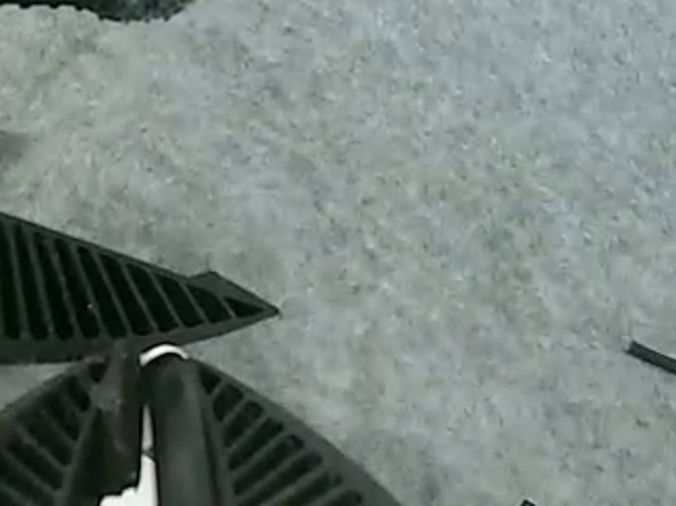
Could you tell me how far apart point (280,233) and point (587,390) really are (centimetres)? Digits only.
11.8
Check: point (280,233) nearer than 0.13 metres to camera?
no
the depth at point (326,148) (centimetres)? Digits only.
33.1
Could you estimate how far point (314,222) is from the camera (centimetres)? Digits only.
31.6
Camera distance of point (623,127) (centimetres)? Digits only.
39.6
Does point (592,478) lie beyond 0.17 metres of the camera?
yes
